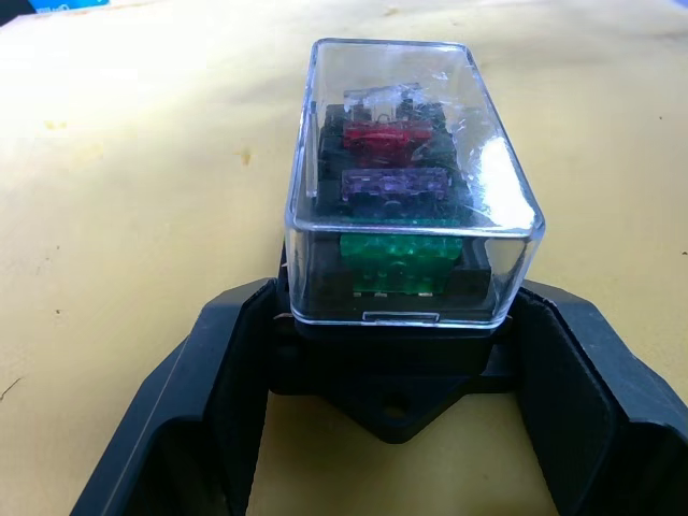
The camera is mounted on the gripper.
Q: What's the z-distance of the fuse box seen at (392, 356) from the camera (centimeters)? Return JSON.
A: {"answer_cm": 8.0}
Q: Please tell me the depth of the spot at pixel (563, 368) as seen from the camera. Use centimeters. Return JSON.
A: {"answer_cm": 6.7}
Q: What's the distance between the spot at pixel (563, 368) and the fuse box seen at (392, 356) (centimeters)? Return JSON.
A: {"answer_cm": 2.9}
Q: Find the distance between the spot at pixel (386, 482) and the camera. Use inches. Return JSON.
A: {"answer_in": 3.3}
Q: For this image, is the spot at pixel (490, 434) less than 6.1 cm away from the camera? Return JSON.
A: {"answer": false}
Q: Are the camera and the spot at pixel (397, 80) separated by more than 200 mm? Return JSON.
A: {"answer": false}
